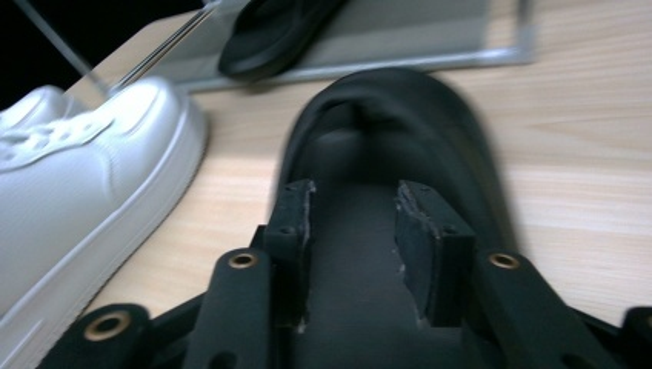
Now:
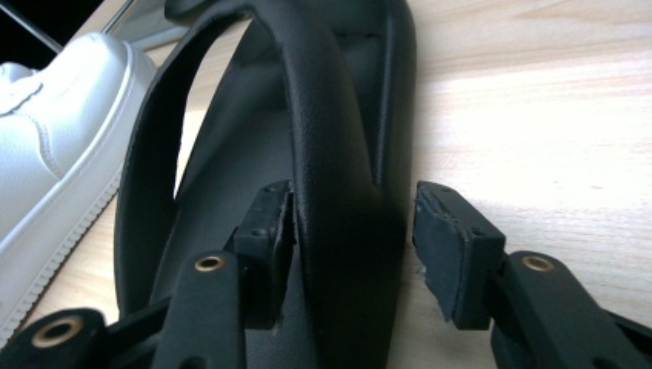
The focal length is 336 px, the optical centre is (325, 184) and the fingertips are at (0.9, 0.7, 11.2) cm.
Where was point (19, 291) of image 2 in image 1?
[64, 308]
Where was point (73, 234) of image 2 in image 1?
[117, 259]
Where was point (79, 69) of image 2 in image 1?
[145, 111]
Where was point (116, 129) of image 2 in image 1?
[169, 167]
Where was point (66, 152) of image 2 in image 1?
[127, 184]
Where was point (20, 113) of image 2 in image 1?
[93, 145]
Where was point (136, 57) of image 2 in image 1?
[191, 105]
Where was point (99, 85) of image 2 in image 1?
[160, 127]
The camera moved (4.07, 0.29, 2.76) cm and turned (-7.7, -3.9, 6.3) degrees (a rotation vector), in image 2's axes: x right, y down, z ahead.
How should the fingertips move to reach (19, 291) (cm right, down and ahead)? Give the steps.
Match in image 1: (64, 308)
Lens distortion: small
Corrected for the turn = (64, 308) rotated by (7.7, 3.9, -6.3) degrees = (120, 278)
Shift in x = 120 − 19 = 101 px
Pixels from centre = 120 − 325 = -205 px
Depth = (focal length × move right − pixels from centre × move ahead) ÷ shift = (336 × 4.07 − (-205) × 2.76) ÷ 101 = (1367.52 − (-565.8)) ÷ 101 = 1933.32 ÷ 101 = 19.1 cm
Right of the camera ≈ -17.6 cm
Down from the camera ≈ 6.2 cm
Offset = (right, down, depth) − fingertips = (-17.6, 6.2, 19.1) − (0.9, 0.7, 11.2) = (-18.5, 5.5, 7.9) cm
Would closing now pinch that exact spot? no
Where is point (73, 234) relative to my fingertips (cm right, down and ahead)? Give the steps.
Match in image 1: (117, 259)
Lens distortion: small
Corrected for the turn = (117, 259) rotated by (7.7, 3.9, -6.3) degrees = (158, 231)
Shift in x = 158 − 73 = 85 px
Pixels from centre = 158 − 325 = -167 px
Depth = (focal length × move right − pixels from centre × move ahead) ÷ shift = (336 × 4.07 − (-167) × 2.76) ÷ 85 = (1367.52 − (-460.92)) ÷ 85 = 1828.44 ÷ 85 = 21.5 cm
Right of the camera ≈ -16.4 cm
Down from the camera ≈ 3.3 cm
Offset = (right, down, depth) − fingertips = (-16.4, 3.3, 21.5) − (0.9, 0.7, 11.2) = (-17.3, 2.6, 10.3) cm
Would closing now pinch that exact spot? no
